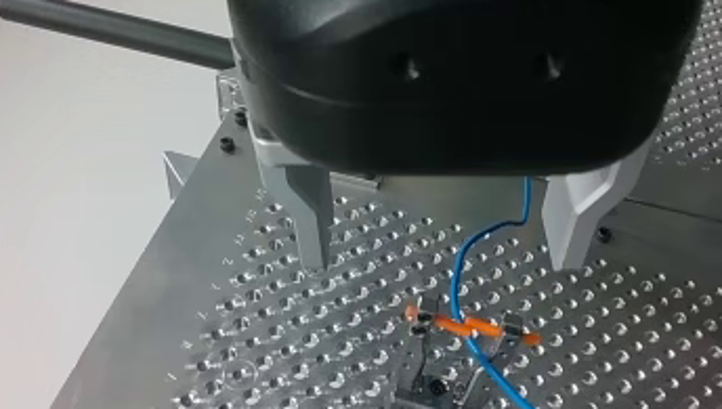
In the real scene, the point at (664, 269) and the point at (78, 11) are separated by 54.0 centimeters, point to point.
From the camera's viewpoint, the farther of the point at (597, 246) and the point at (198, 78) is the point at (198, 78).
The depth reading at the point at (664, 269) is 42.3 centimeters.
